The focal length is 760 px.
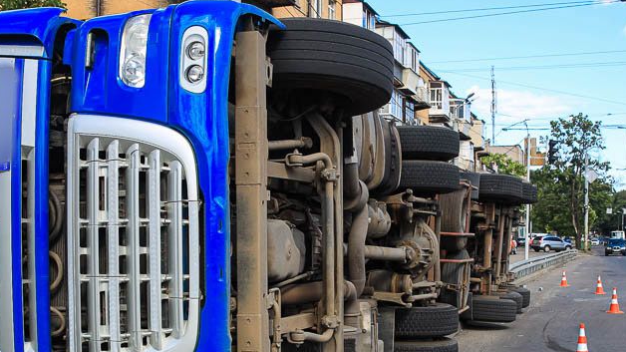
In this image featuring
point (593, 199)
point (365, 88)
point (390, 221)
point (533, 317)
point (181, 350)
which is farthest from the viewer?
point (593, 199)

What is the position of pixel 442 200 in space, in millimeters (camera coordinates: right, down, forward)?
(1639, 322, 9607)

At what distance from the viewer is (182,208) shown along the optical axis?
3398 mm

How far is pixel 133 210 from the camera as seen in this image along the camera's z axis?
338 cm

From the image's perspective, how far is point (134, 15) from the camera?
12.1 ft

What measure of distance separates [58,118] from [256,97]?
0.98m

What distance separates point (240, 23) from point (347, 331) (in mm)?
2244

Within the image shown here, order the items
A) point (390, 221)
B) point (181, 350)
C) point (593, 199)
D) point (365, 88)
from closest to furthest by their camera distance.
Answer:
point (181, 350) < point (365, 88) < point (390, 221) < point (593, 199)

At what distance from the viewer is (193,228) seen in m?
3.37

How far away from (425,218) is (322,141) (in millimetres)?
4083

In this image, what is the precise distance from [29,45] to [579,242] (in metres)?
68.6

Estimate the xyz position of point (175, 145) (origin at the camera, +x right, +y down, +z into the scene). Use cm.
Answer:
(-61, -14, 341)

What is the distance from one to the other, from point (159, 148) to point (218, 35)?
1.93 ft

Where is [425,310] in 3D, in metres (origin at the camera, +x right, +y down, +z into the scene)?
(1.14, 1.37, 7.59)

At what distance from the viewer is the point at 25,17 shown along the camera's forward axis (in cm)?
367

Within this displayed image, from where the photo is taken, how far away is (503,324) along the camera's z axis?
1348 centimetres

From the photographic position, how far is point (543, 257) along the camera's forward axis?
34.5 meters

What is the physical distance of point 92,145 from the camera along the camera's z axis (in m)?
3.47

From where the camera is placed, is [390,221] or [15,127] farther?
[390,221]

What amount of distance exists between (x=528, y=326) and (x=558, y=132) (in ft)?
179

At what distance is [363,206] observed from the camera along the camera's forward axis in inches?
215

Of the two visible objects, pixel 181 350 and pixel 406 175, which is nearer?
pixel 181 350
